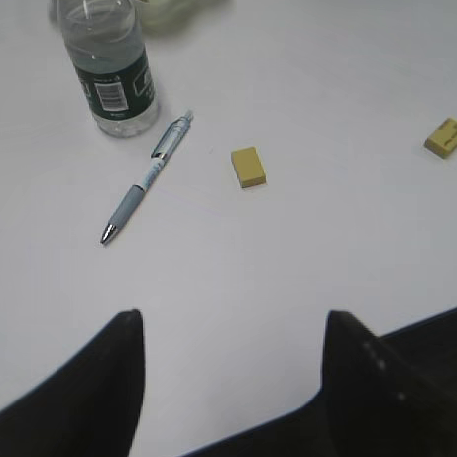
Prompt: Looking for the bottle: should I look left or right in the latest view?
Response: left

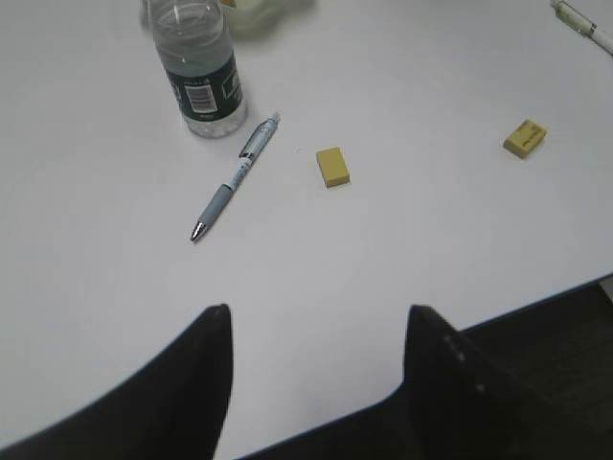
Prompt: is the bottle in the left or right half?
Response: left

